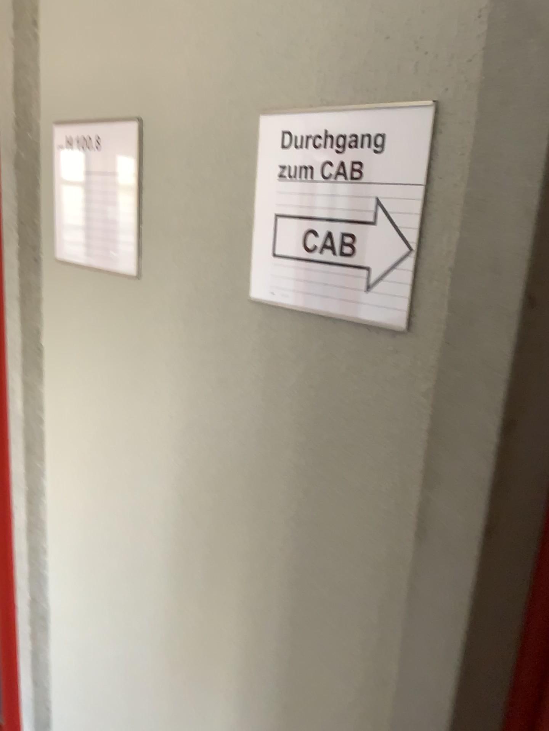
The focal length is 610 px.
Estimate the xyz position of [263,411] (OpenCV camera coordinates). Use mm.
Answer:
(-13, 66, 751)

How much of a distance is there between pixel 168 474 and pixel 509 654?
0.49m

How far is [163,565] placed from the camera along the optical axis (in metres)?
0.94

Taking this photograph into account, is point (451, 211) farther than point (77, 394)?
No

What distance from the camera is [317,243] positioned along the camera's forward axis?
660 mm

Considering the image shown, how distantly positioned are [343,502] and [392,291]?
25cm

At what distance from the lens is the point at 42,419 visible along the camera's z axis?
110 centimetres

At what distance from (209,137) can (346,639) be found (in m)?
0.62

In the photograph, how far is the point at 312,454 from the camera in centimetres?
71

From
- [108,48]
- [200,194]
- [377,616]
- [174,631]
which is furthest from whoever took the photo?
[174,631]

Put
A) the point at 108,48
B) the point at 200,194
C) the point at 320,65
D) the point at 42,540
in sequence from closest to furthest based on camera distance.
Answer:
the point at 320,65 → the point at 200,194 → the point at 108,48 → the point at 42,540

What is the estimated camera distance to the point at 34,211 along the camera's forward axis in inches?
39.8

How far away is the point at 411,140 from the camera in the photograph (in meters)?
0.57

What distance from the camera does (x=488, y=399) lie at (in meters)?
0.52

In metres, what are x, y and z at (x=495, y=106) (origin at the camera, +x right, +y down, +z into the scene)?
(0.18, -0.20, 0.49)

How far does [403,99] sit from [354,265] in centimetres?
16

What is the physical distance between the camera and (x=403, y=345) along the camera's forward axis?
2.01 feet

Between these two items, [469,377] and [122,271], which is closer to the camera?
[469,377]

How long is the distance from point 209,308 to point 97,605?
621 millimetres

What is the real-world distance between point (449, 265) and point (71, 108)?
67 cm

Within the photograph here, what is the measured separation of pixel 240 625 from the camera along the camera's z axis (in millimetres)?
834

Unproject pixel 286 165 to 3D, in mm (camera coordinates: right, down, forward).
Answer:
(14, -210, 671)

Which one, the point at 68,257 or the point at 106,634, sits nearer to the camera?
the point at 68,257
